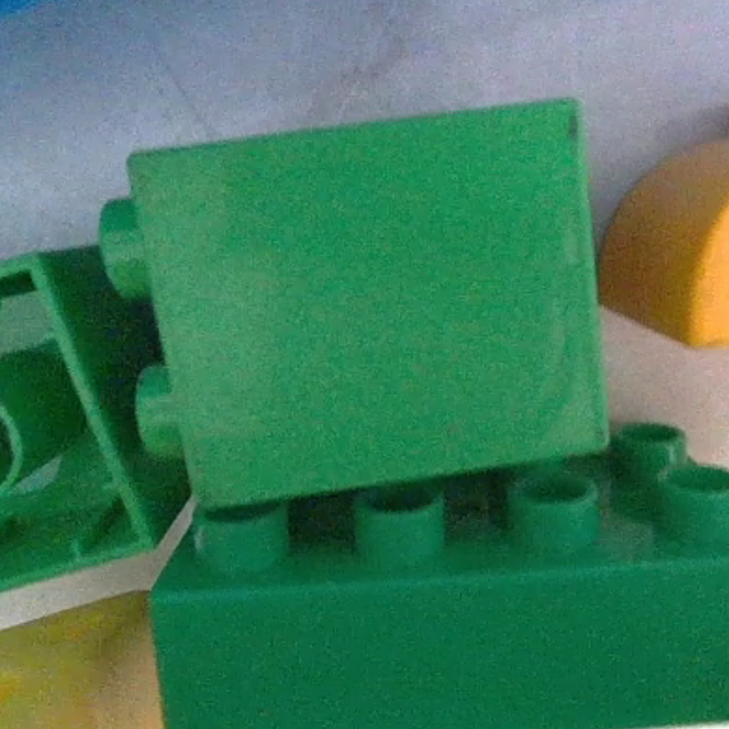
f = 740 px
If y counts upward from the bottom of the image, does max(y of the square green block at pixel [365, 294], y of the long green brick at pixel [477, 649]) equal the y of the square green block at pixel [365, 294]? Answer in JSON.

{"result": "yes"}

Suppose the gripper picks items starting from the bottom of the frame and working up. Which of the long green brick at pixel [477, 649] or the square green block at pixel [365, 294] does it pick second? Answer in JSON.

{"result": "the square green block"}

